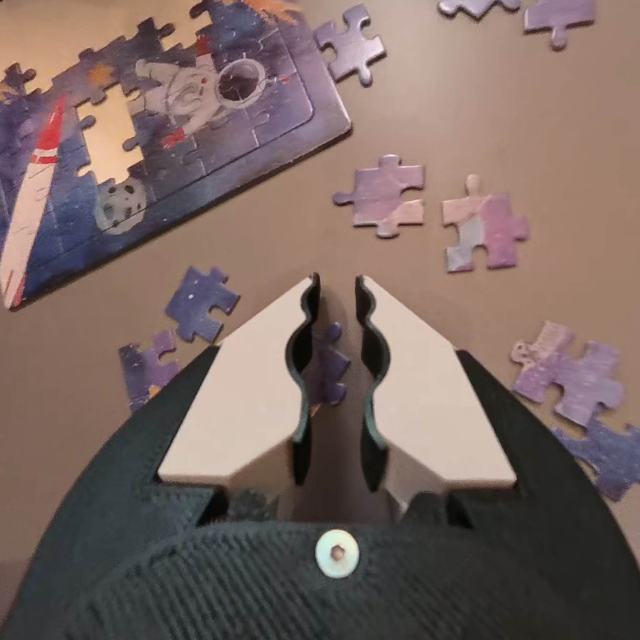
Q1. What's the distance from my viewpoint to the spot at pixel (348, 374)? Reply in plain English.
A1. Along the camera's viewing axis, the spot at pixel (348, 374) is 15.5 cm out.

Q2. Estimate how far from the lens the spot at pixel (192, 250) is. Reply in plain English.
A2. The estimated depth of the spot at pixel (192, 250) from the camera is 18.4 cm.

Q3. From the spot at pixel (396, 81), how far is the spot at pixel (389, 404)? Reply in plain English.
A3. Straight-line distance, the spot at pixel (396, 81) to the spot at pixel (389, 404): 15.7 cm.

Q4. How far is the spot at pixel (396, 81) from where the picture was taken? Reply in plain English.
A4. Along the camera's viewing axis, the spot at pixel (396, 81) is 16.1 cm out.

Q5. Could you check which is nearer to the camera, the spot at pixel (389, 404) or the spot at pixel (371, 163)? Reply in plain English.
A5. Between the spot at pixel (389, 404) and the spot at pixel (371, 163), the lens is nearest to the spot at pixel (389, 404).

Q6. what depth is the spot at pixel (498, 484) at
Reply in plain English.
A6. The spot at pixel (498, 484) sits 6.2 cm from the camera.

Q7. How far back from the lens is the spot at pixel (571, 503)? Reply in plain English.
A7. Looking through the camera, the spot at pixel (571, 503) is about 5.8 cm away.

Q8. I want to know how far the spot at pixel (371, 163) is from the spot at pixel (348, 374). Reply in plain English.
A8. The segment joining the spot at pixel (371, 163) and the spot at pixel (348, 374) has a length of 9.7 cm.

